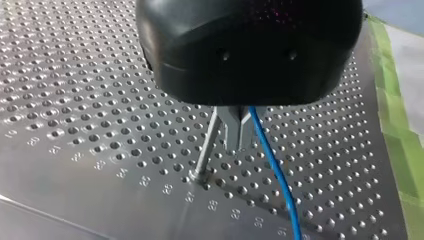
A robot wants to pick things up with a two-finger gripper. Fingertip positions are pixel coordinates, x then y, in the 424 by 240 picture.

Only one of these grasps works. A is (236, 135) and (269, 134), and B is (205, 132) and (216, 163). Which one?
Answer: B

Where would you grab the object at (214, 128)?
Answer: [[188, 148], [226, 146]]

